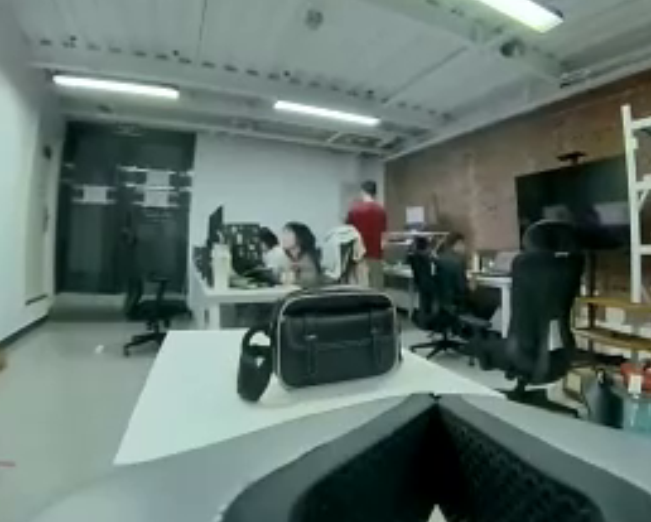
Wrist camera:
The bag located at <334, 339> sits 71.4 cm from the camera.
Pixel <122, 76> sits 344.1 cm from the camera.
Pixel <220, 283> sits 232.6 cm from the camera.
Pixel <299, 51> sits 324.0 cm from the camera.
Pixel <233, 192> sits 491.7 cm from the camera.
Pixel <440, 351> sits 329.6 cm from the camera.
